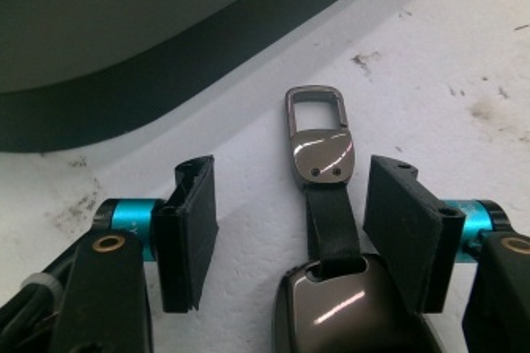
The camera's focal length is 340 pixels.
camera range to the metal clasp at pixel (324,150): 11.2 cm.
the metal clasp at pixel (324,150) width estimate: 2.0 cm.
